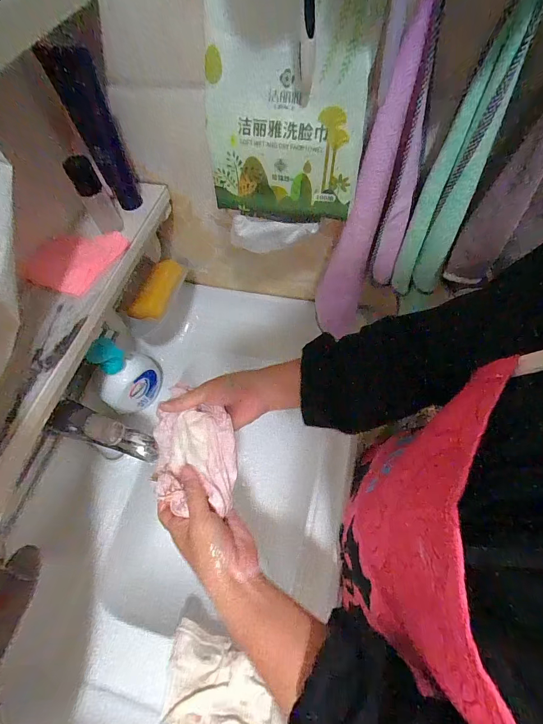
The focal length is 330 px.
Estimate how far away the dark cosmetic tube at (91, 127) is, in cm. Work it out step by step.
Edges: (51, 40), (141, 204)
Actual span ≈ 23.7 cm
Apparent span = √((141 − 51)² + (204 − 40)²) = 187 px
Distance from the camera = focal length × actual span ÷ apparent span = 330 × 23.7 ÷ 187 = 41.8 cm
